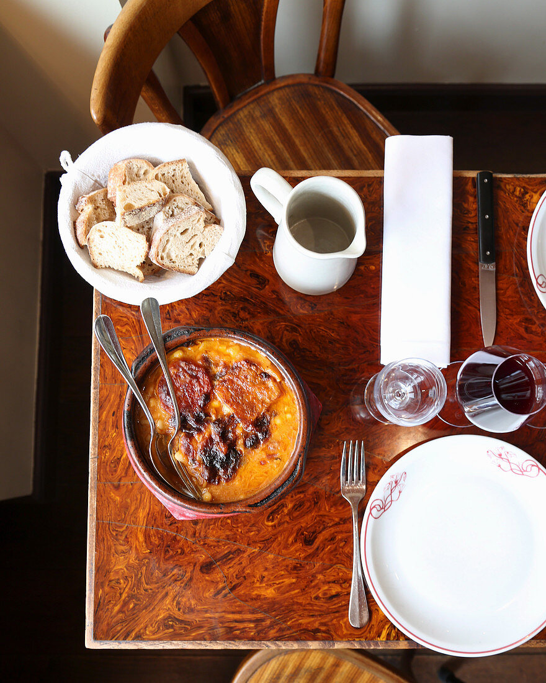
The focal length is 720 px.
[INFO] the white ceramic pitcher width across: 14cm
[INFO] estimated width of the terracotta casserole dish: 19cm
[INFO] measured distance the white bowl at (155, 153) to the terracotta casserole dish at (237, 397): 27cm
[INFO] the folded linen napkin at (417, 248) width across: 7cm
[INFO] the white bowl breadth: 20cm
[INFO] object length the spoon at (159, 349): 20cm
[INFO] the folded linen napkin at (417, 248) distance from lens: 80cm
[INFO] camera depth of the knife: 83cm
